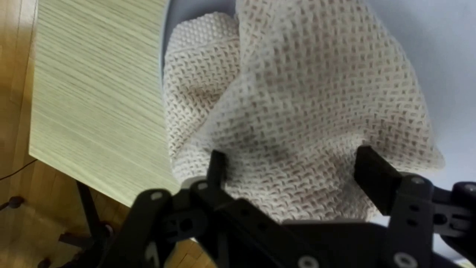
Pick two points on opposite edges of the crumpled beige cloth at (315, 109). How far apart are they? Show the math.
Real size ≈ 14.8 cm
Edge pixels: (165, 111), (426, 109)
Size in pixels = √((426 - 165)² + (111 - 109)²) = 261 px
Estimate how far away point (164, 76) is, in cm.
16.9
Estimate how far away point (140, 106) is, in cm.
21.3
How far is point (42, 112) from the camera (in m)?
0.237
